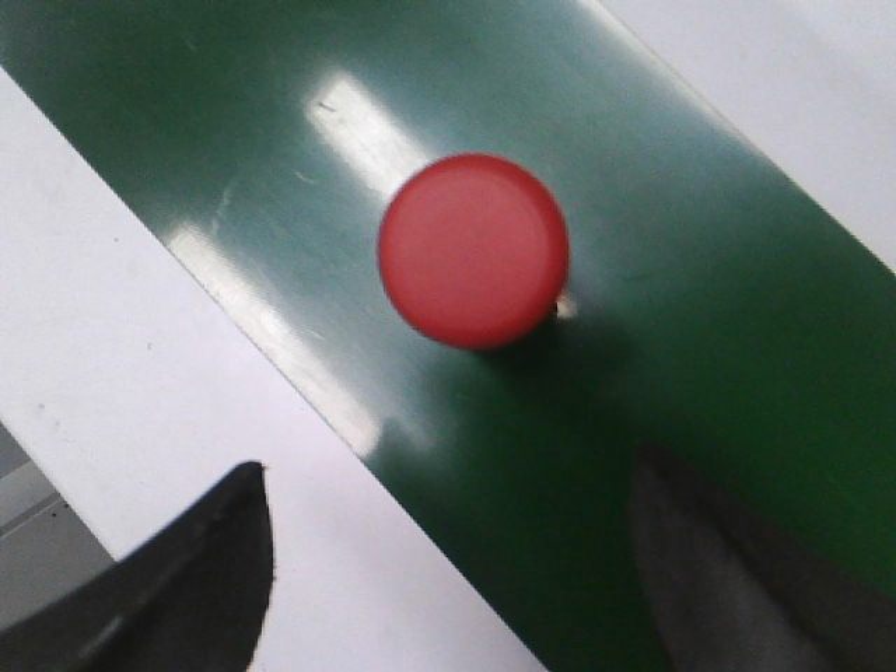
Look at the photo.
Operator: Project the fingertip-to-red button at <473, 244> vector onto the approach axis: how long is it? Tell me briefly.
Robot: Estimated 1.7 cm.
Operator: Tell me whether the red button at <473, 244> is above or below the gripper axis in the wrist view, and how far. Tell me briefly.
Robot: You need 4.2 cm up.
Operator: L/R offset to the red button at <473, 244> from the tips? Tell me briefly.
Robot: Close to 0.2 cm to the right.
